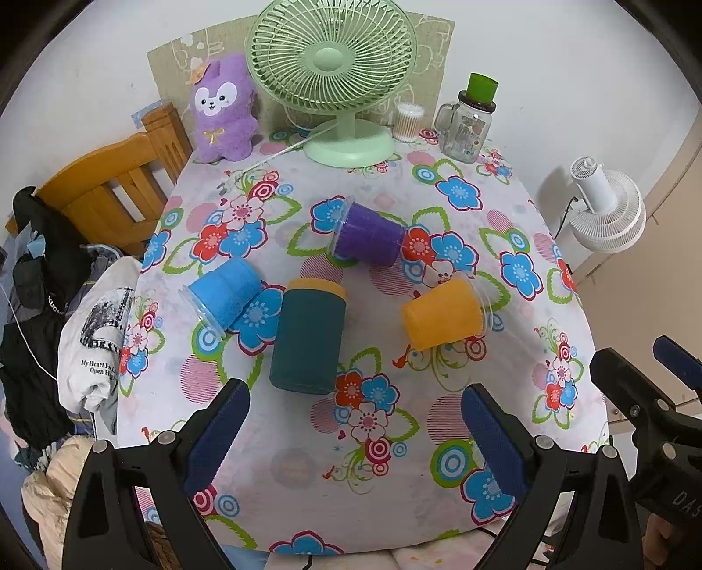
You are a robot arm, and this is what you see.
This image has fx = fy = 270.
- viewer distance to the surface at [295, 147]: 460 mm
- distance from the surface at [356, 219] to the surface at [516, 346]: 257 mm
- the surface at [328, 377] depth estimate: 245 mm
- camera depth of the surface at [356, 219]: 293 mm
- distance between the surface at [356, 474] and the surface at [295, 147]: 548 mm
